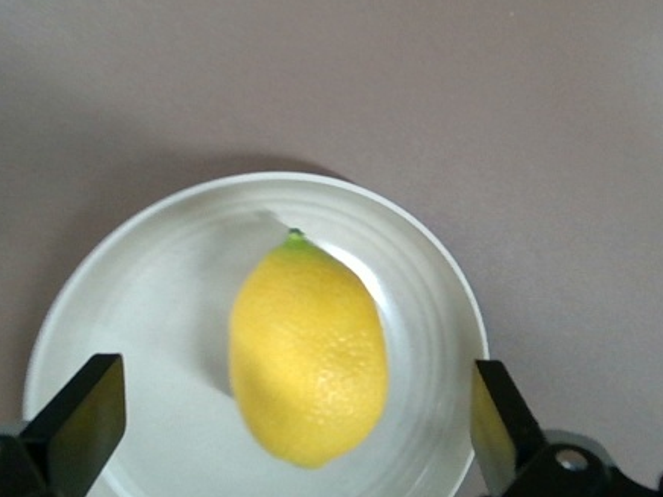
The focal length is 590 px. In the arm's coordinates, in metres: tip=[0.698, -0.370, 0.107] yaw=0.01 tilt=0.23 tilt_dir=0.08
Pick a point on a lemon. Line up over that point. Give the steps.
Lemon: at (309, 353)
Spot straight below the gripper: (275, 325)
Error right in the picture ~ 0.011 m
Error up in the picture ~ -0.010 m
Picture right, in the arm's axes = (cos(yaw), sin(yaw)) = (cos(0.01), sin(0.01)) = (1.000, 0.010)
Picture up, in the arm's axes = (-sin(yaw), cos(yaw)) = (-0.010, 1.000)
Move = error right * picture right + error up * picture up = 0.011 * (1.000, 0.010) + (-0.010) * (-0.010, 1.000) = (0.011, -0.010) m
Goal = tip + move = (0.698, -0.370) + (0.011, -0.010) = (0.709, -0.380) m
Distance to move = sqrt(0.011**2 + (-0.010)**2) = 0.015 m
Lined up already (within 0.02 m)? 0.015 < 0.02, so yes
